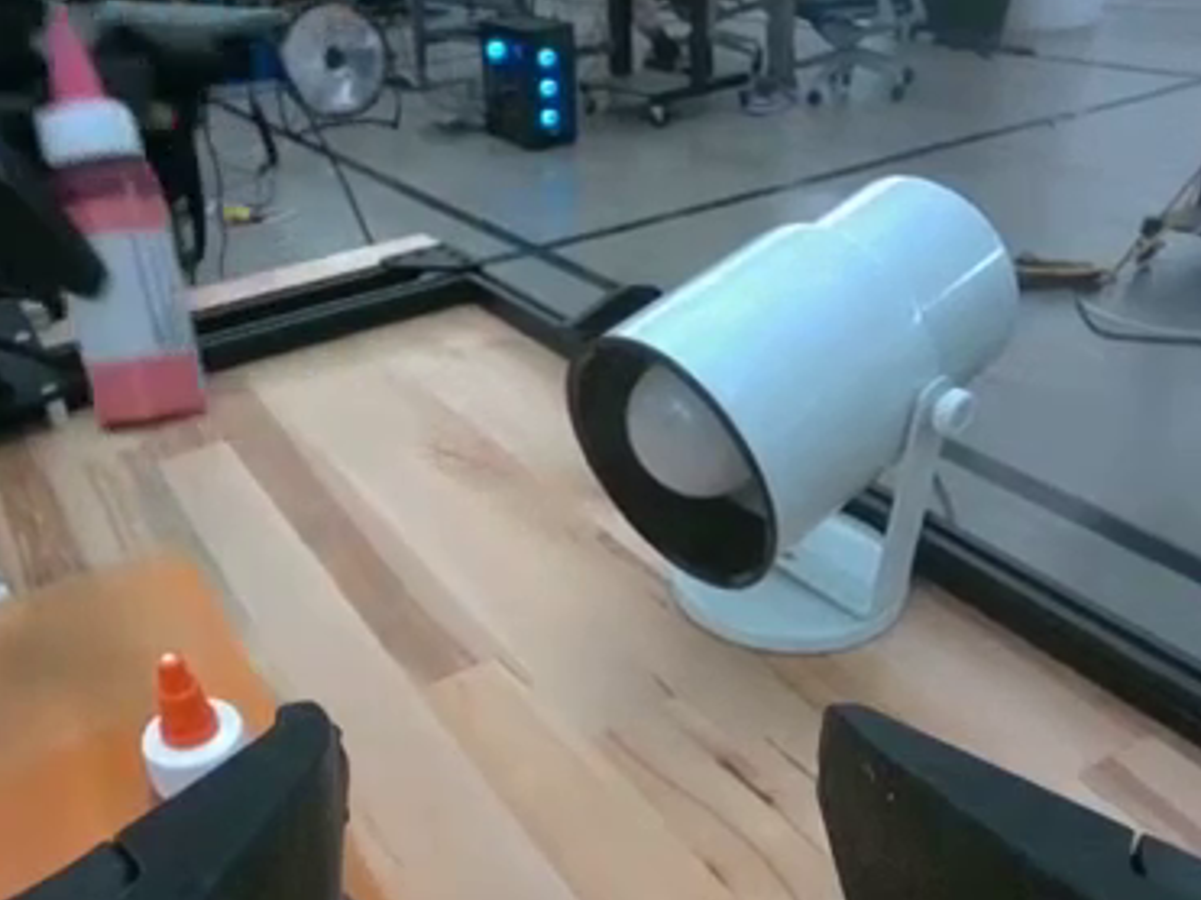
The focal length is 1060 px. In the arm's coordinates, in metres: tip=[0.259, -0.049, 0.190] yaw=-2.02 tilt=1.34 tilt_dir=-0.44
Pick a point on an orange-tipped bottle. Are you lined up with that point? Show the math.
Orange-tipped bottle: at (199, 723)
Going straight down, the gripper lands: below the image
Gap right in the image ≈ -0.080 m
Gap up in the image ≈ 0.098 m
Image right, in the arm's axes = (cos(yaw), sin(yaw)) = (cos(-2.02), sin(-2.02)) = (-0.434, -0.901)
Image up, in the arm's axes = (-sin(yaw), cos(yaw)) = (0.901, -0.434)
Move = gap right × image right + gap up × image up = -0.080 × (-0.434, -0.901) + 0.098 × (0.901, -0.434) = (0.123, 0.030) m
Target = tip + move = (0.259, -0.049) + (0.123, 0.030) = (0.382, -0.019) m
Distance to move = √(0.123² + 0.030²) = 0.127 m
Lined up (within 0.02 m)? 0.127 ≥ 0.02, so no
